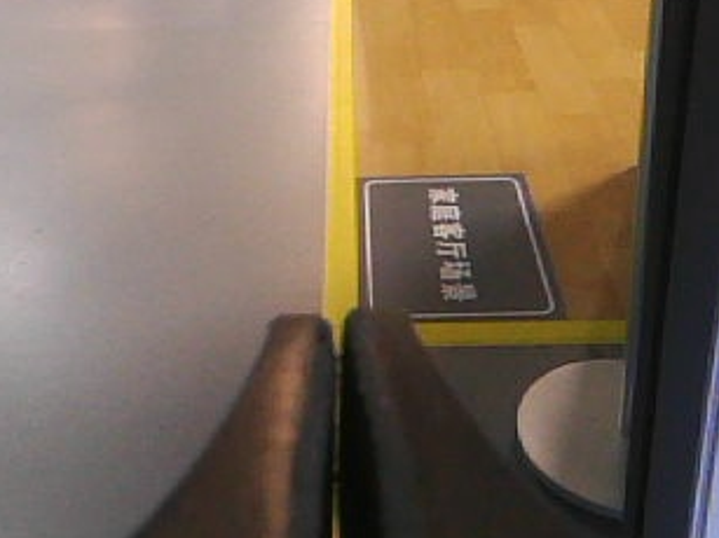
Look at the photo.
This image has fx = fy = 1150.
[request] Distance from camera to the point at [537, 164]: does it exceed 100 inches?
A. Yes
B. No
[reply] B
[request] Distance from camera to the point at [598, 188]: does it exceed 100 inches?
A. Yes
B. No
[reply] B
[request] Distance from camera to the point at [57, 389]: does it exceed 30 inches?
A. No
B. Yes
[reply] B
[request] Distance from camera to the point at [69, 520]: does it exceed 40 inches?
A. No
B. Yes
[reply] B
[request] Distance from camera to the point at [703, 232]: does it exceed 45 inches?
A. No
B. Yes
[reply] A
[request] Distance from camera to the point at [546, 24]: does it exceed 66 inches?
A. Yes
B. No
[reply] A
